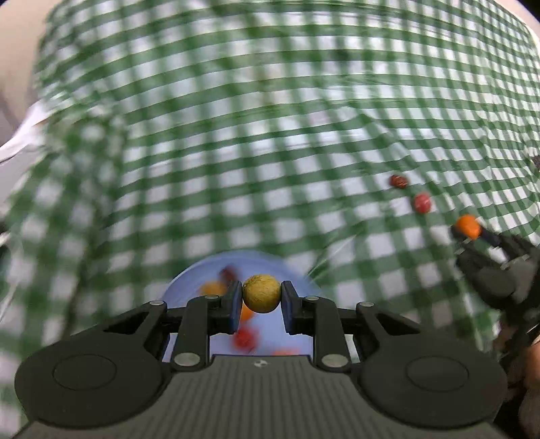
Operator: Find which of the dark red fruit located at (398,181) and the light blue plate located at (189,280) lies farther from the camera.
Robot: The dark red fruit.
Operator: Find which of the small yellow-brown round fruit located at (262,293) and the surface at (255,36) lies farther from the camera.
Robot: The surface at (255,36).
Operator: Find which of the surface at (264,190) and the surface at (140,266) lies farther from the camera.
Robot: The surface at (264,190).
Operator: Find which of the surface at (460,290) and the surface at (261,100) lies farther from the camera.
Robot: The surface at (261,100).
